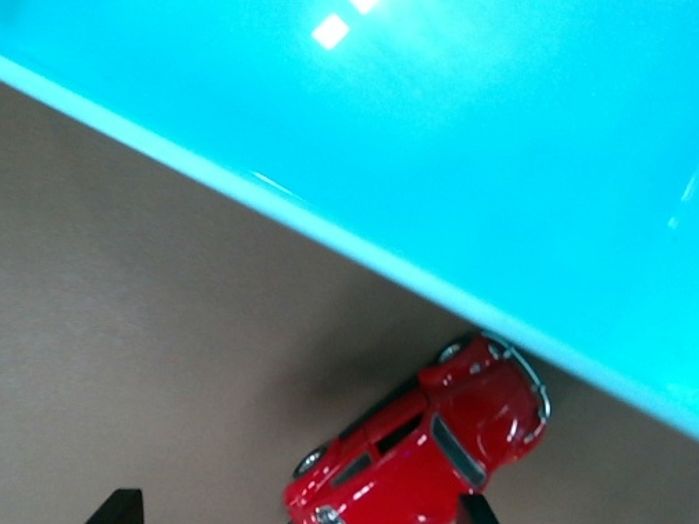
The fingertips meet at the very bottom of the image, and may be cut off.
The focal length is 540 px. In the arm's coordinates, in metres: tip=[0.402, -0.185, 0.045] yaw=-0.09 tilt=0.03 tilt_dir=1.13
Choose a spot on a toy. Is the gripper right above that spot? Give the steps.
Toy: at (371, 494)
Where the gripper would land: (311, 441)
Offset right in the image ≈ 0.022 m
Offset up in the image ≈ -0.009 m
Image right, in the arm's axes = (cos(yaw), sin(yaw)) = (cos(-0.09), sin(-0.09)) = (0.996, -0.090)
Image up, in the arm's axes = (-sin(yaw), cos(yaw)) = (0.090, 0.996)
Move = offset right * image right + offset up * image up = 0.022 * (0.996, -0.090) + (-0.009) * (0.090, 0.996) = (0.021, -0.011) m
Goal = tip + move = (0.402, -0.185) + (0.021, -0.011) = (0.423, -0.196) m
Length of the move = sqrt(0.021^2 + (-0.011)^2) = 0.024 m
Lined up (within 0.02 m)? 0.024 >= 0.02, so no
